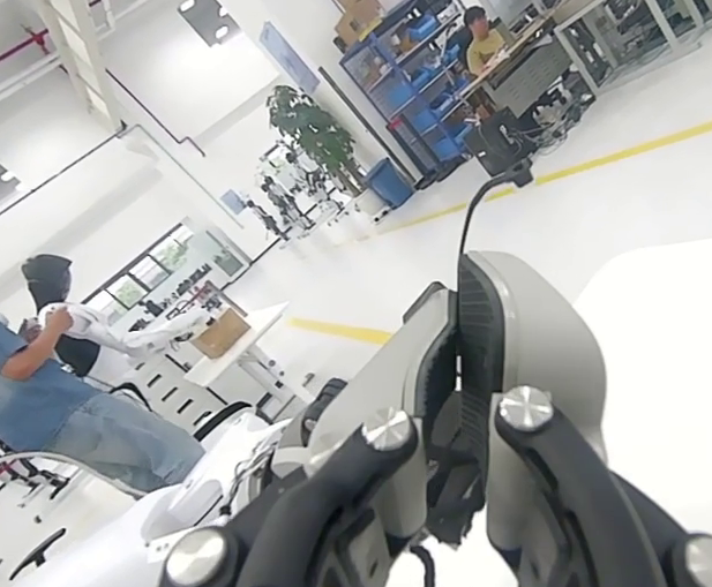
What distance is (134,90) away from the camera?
669.6 cm

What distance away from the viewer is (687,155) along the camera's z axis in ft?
6.917

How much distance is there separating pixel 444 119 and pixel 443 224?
1220 millimetres

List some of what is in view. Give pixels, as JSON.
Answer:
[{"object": "zip tie", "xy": [467, 228]}]

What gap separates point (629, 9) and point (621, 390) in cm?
413.4

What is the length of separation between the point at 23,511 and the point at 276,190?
3923 mm

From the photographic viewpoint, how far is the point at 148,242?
6.581m

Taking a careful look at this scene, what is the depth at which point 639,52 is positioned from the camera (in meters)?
3.637

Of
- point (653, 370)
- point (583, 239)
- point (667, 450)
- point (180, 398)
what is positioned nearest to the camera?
point (667, 450)

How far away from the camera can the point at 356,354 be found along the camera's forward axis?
3.236m

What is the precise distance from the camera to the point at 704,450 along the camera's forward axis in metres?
0.356

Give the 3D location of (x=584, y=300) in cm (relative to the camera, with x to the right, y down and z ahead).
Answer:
(31.1, 0.9, 64.6)

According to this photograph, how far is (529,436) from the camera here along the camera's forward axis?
8.0 centimetres

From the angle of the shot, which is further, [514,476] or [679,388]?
[679,388]

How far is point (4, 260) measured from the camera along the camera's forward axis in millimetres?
6365

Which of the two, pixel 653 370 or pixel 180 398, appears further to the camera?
pixel 180 398

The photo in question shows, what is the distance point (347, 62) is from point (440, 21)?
0.924 m

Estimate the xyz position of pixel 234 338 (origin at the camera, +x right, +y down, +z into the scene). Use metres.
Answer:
(-0.601, 0.239, 2.930)
